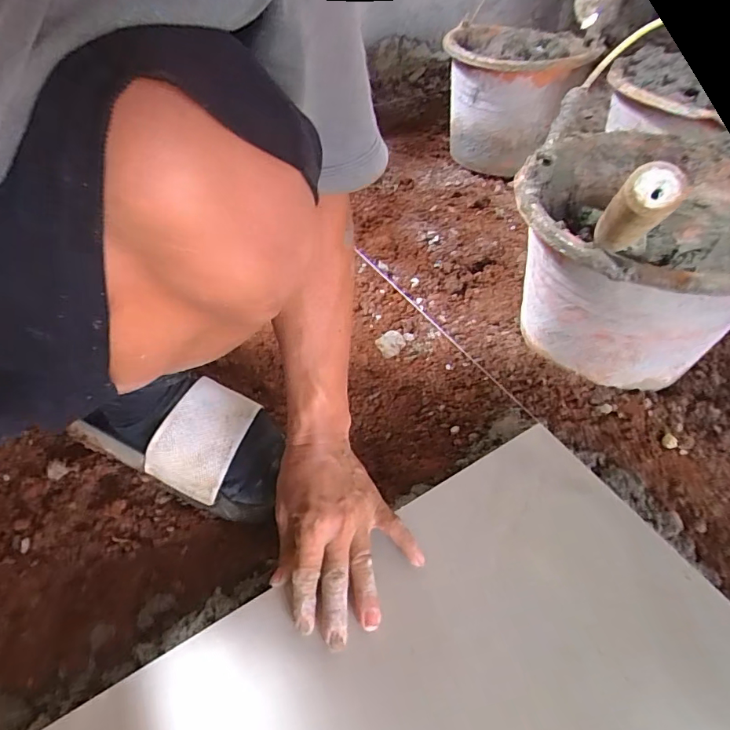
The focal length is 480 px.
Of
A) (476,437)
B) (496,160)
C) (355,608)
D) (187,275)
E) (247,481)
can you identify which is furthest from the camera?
(496,160)

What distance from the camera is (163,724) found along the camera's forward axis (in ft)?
1.04

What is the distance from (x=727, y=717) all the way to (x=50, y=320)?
1.561 ft

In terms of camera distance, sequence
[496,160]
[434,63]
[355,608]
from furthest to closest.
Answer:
1. [434,63]
2. [496,160]
3. [355,608]

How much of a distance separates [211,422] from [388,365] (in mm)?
218

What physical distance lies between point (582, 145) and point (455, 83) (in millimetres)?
339

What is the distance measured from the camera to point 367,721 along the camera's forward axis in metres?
0.32

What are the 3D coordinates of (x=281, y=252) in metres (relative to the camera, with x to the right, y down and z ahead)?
(-0.036, -0.048, 0.203)

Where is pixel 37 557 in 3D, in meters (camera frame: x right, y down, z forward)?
(-0.296, 0.174, 0.430)

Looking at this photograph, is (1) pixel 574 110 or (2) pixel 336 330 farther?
(1) pixel 574 110

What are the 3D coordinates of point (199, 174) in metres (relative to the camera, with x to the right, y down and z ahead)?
(-0.058, -0.067, 0.168)

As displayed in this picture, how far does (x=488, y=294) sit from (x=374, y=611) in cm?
45.9

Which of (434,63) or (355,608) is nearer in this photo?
(355,608)

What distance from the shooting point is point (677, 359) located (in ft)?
1.62

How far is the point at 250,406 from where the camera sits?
490 mm

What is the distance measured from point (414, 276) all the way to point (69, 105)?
567 millimetres

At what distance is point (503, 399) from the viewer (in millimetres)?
538

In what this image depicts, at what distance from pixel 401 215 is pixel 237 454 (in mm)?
514

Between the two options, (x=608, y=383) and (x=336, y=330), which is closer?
(x=336, y=330)

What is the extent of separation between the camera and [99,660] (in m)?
0.38

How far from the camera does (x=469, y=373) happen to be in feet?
1.85

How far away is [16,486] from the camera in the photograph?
18.97 inches

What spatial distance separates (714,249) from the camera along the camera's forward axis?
0.54 meters
